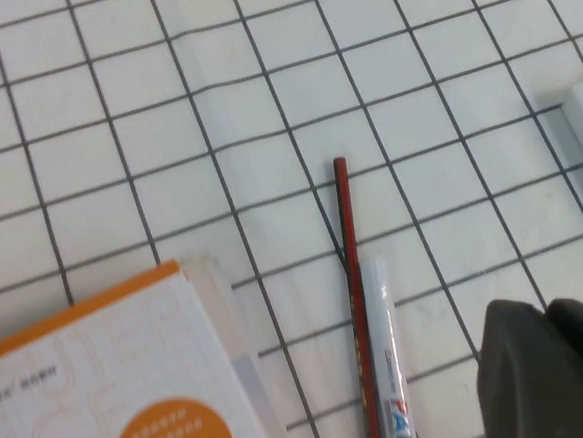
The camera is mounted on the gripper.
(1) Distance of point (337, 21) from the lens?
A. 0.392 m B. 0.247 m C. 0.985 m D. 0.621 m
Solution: A.
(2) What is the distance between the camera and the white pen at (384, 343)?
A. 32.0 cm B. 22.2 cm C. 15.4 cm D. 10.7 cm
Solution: A.
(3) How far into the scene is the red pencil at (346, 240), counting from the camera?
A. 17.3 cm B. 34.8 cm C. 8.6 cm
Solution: B.
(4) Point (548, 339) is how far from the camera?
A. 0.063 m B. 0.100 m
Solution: B.
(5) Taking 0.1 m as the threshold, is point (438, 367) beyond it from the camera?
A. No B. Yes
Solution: B.
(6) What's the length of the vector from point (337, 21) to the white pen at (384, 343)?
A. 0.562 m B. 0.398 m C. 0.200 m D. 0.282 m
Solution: C.
